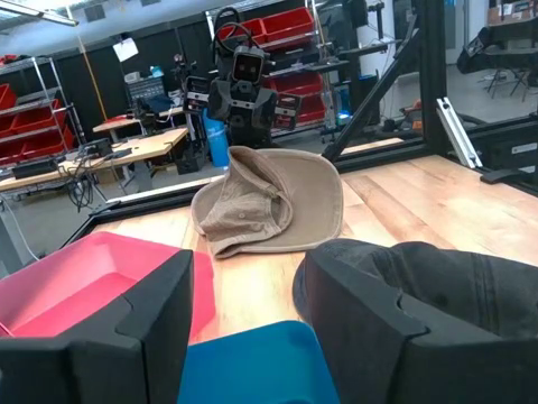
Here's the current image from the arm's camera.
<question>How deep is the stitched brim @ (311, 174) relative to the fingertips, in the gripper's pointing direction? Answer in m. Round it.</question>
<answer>0.42 m.</answer>
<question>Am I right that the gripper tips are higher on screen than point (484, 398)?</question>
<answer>Yes.</answer>
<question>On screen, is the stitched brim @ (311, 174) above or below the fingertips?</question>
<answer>Above.</answer>
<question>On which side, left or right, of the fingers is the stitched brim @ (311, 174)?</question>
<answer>Right.</answer>
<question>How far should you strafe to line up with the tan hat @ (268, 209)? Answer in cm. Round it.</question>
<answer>6 cm right.</answer>
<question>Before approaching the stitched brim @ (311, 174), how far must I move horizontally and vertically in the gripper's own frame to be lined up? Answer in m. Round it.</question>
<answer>0.12 m right, 0.08 m down.</answer>
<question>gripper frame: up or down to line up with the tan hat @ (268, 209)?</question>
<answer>Down.</answer>
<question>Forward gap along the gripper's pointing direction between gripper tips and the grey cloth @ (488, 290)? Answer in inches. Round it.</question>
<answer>6 in.</answer>
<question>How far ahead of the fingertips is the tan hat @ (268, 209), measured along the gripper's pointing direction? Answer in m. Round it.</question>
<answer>0.41 m.</answer>
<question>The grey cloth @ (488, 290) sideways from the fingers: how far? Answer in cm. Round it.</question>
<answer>20 cm right.</answer>
